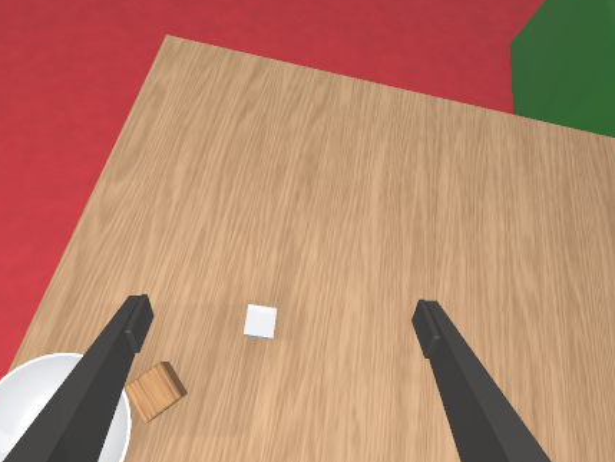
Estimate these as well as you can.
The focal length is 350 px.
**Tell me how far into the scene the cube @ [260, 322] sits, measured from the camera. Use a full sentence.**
The depth of the cube @ [260, 322] is 364 millimeters.

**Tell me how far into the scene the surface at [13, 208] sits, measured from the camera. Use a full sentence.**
The depth of the surface at [13, 208] is 1055 millimeters.

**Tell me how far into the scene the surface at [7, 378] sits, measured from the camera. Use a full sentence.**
The depth of the surface at [7, 378] is 307 millimeters.

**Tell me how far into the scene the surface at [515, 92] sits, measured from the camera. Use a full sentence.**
The depth of the surface at [515, 92] is 1566 millimeters.

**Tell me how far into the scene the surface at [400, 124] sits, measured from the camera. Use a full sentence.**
The depth of the surface at [400, 124] is 533 millimeters.

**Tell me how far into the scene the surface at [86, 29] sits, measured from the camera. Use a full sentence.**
The depth of the surface at [86, 29] is 1364 millimeters.

